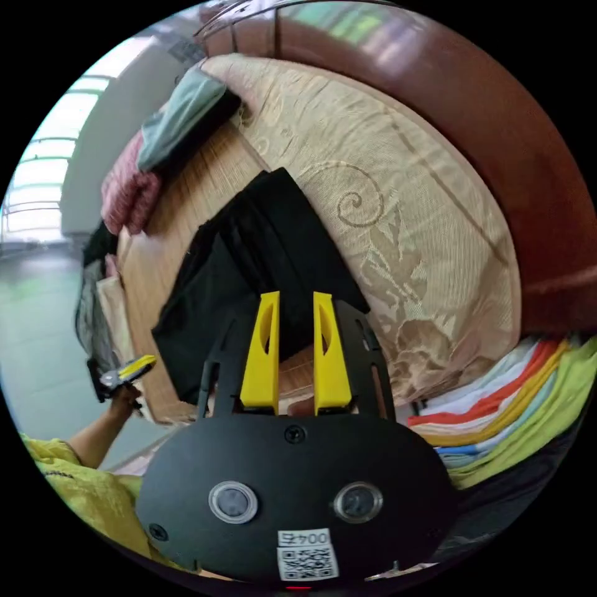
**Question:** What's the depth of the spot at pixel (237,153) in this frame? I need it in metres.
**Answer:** About 0.24 metres.

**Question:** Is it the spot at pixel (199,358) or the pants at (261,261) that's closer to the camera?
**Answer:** The pants at (261,261) is the nearer one.

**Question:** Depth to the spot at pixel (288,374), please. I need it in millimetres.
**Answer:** Somewhere near 261 millimetres.

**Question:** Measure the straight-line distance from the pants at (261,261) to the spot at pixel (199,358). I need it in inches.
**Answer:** Just about 10 inches.

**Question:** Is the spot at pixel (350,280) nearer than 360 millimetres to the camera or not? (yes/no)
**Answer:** yes

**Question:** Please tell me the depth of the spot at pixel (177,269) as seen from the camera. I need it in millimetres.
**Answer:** Its depth is about 331 millimetres.

